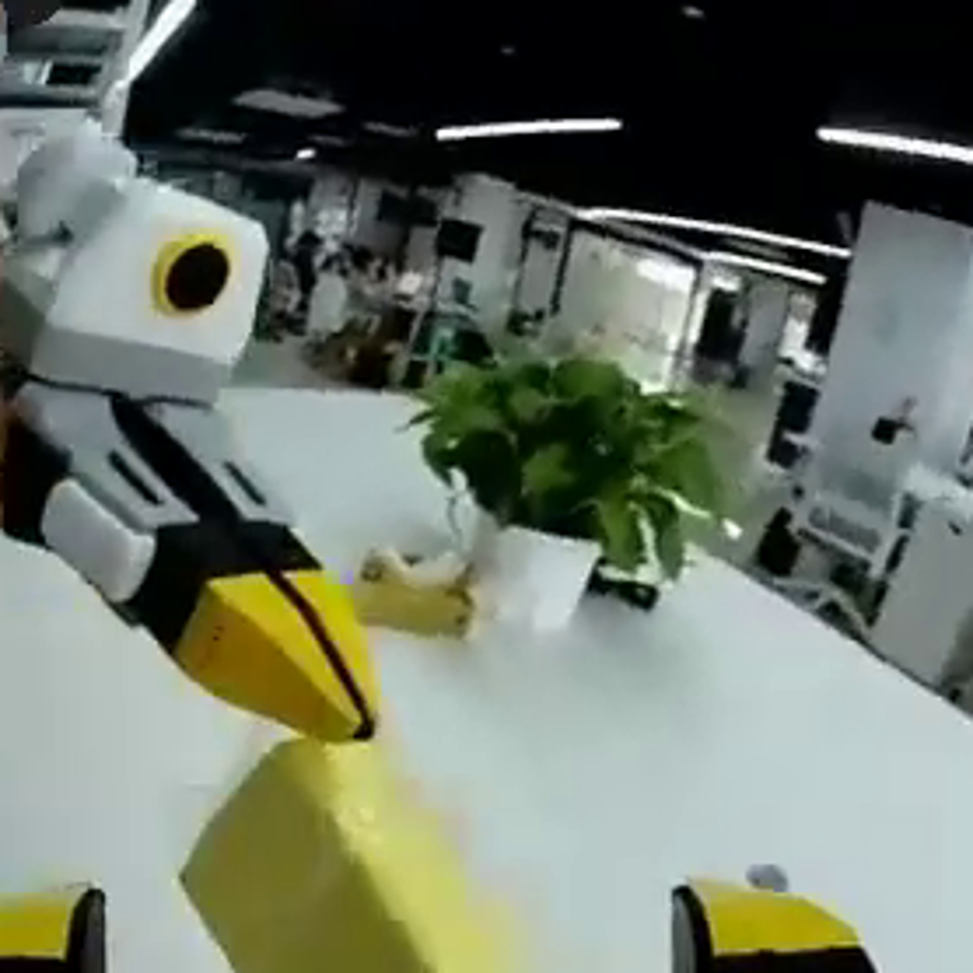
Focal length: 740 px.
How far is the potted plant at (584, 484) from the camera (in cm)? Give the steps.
True size ~ 25.3 cm
Edge pixels: (531, 357), (620, 571)
Apparent size = sqrt((620 - 531)**2 + (571 - 357)**2) = 232 px
Depth = focal length * true size / apparent size = 740 * 25.3 / 232 = 80.7 cm
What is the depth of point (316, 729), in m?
0.178
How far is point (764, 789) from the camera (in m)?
0.632
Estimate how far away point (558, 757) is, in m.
0.649
